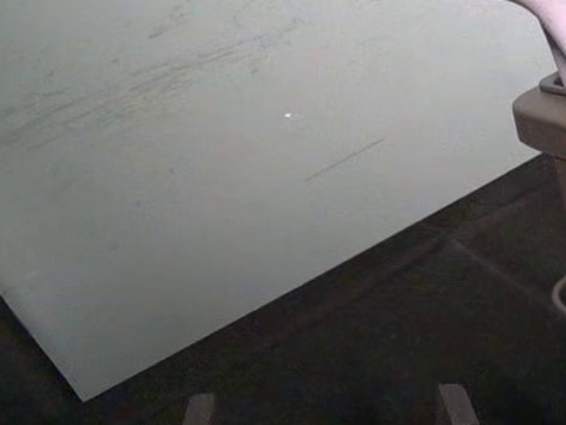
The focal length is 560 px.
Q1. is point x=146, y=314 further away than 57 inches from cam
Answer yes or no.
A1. no

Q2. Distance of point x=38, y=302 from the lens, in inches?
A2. Point x=38, y=302 sits about 28 inches away.

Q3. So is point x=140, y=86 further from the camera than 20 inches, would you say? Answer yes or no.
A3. yes

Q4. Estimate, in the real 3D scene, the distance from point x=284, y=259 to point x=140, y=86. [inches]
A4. I get 12 inches.

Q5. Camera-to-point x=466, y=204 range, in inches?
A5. It's roughly 18 inches from the lens.

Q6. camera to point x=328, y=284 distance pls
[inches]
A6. It's about 17 inches away.

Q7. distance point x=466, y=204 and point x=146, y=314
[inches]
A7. It comes to 19 inches.

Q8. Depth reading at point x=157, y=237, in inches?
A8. Roughly 28 inches from the viewpoint.

